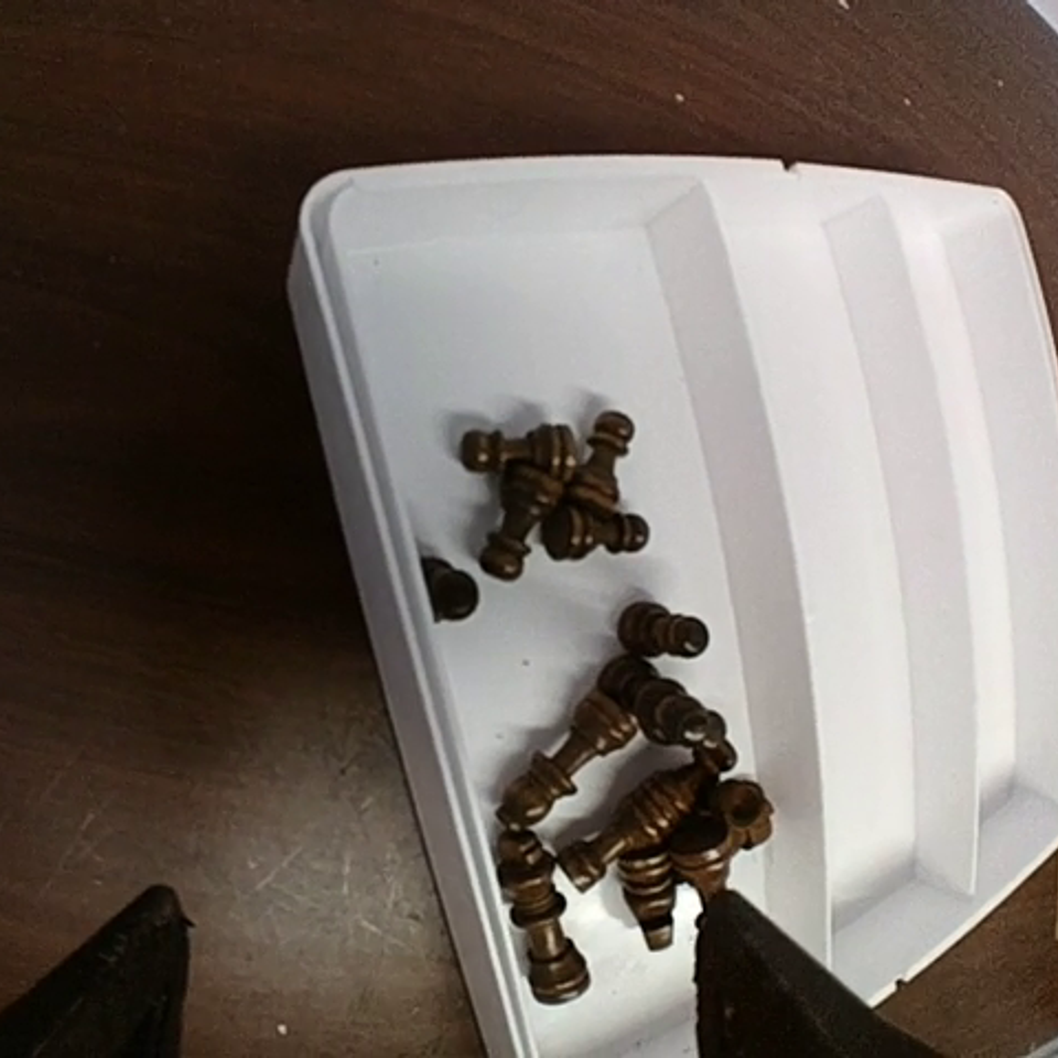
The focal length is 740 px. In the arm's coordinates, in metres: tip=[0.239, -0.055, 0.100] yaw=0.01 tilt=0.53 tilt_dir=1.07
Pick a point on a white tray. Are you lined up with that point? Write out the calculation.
White tray: pixel (821, 342)
Spot straight below the gripper: (343, 768)
Error right in the picture ≈ 0.158 m
Error up in the picture ≈ 0.127 m
Picture right, in the arm's axes = (cos(yaw), sin(yaw)) = (cos(0.01), sin(0.01)) = (1.000, 0.010)
Picture up, in the arm's axes = (-sin(yaw), cos(yaw)) = (-0.010, 1.000)
Move = error right × picture right + error up × picture up = 0.158 × (1.000, 0.010) + 0.127 × (-0.010, 1.000) = (0.157, 0.129) m
New position = tip + move = (0.239, -0.055) + (0.157, 0.129) = (0.396, 0.074) m
Distance to move = √(0.157² + 0.129²) = 0.203 m
Lined up (within 0.02 m)? 0.203 ≥ 0.02, so no
